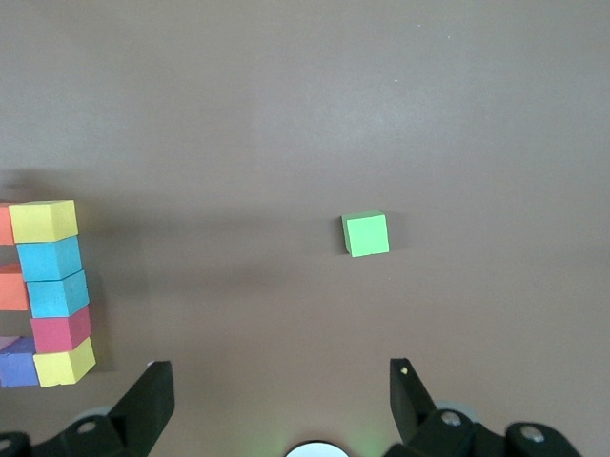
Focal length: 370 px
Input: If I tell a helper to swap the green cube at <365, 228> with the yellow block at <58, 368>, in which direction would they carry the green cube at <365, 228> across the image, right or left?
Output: Left
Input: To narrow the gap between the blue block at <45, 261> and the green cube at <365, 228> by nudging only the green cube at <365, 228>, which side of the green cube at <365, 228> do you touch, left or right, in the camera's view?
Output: Right
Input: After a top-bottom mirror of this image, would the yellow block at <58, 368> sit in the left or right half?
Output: Left
